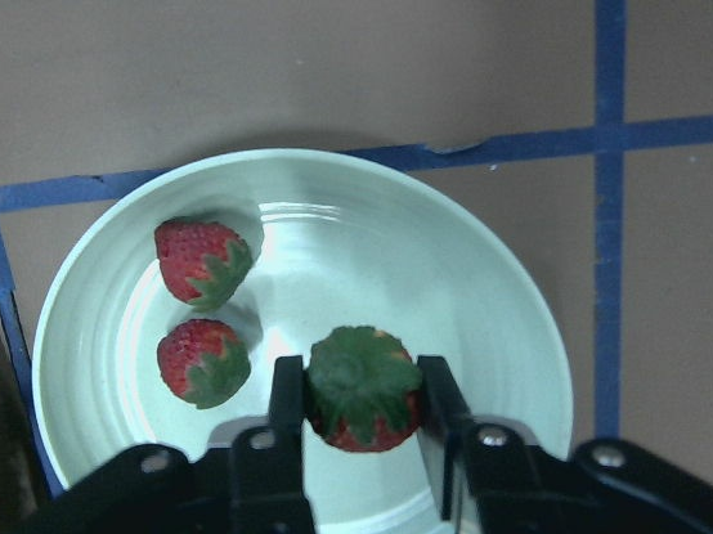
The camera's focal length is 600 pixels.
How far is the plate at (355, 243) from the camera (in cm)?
20.9
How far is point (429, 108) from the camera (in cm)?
21.2
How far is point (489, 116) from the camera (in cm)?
21.1
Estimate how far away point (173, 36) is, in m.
0.213
